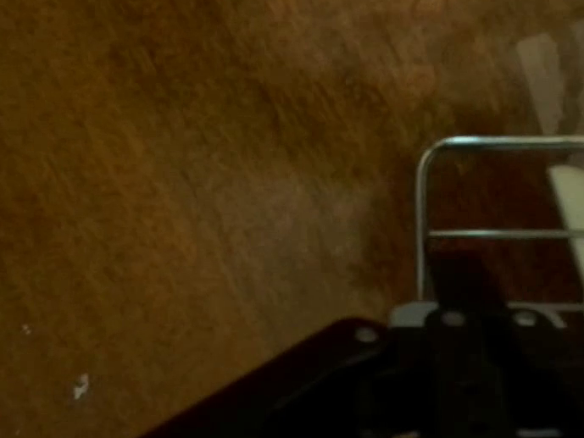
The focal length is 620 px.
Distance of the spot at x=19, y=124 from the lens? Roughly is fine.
Somewhere near 25 centimetres.
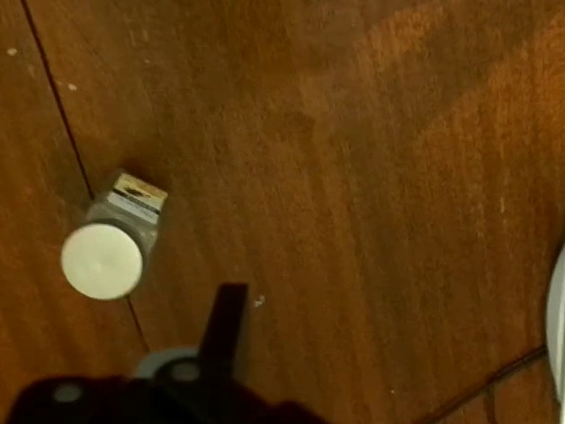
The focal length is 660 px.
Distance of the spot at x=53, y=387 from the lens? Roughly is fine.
Somewhere near 11 centimetres.
